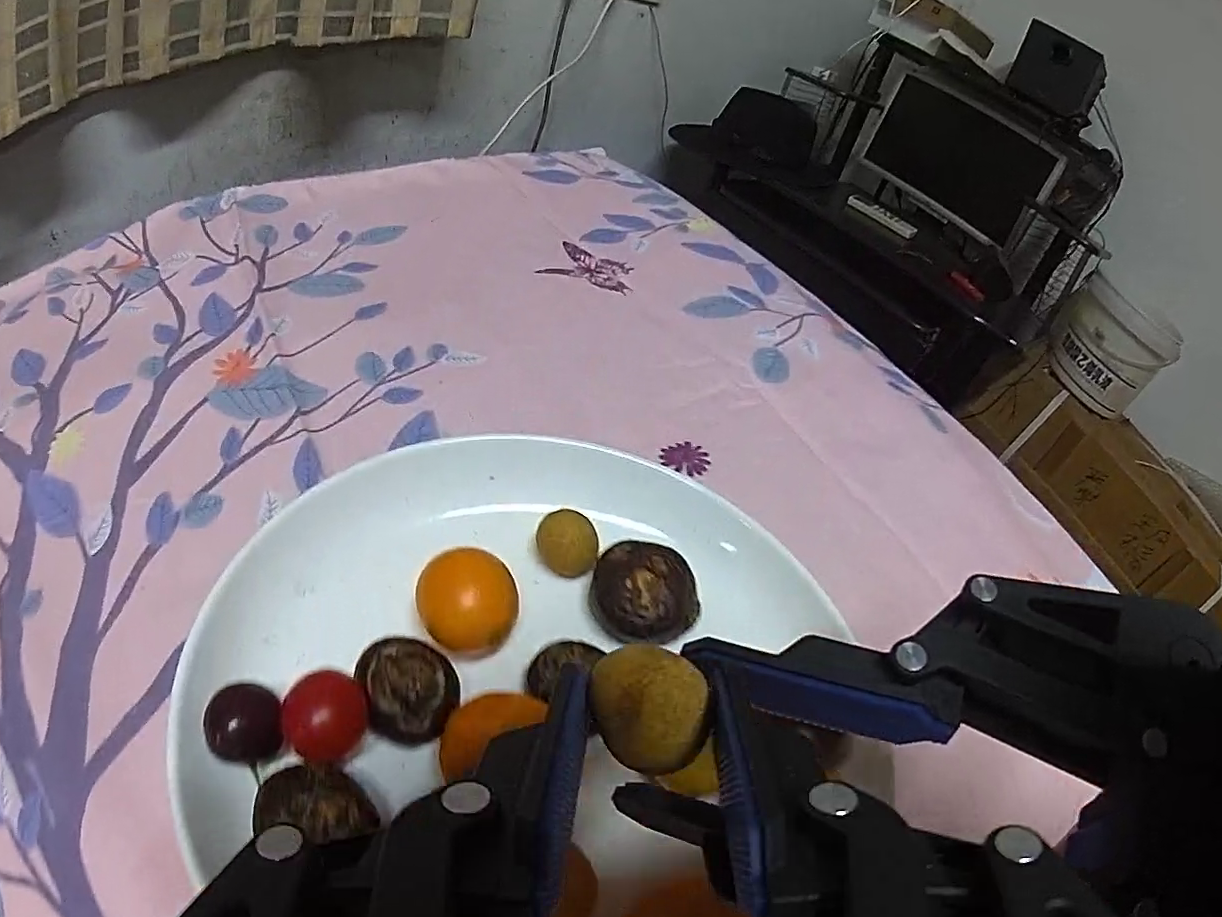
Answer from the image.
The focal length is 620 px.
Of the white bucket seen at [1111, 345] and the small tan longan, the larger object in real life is the white bucket.
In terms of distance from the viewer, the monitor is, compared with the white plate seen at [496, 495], farther.
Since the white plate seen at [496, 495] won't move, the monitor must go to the left in the image to meet it.
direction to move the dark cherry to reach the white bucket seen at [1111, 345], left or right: right
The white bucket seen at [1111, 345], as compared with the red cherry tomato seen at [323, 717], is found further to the right in the image.
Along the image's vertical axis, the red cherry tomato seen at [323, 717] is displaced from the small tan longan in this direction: down.
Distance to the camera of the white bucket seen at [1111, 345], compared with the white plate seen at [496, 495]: farther.
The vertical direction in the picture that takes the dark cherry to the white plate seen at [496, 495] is up.
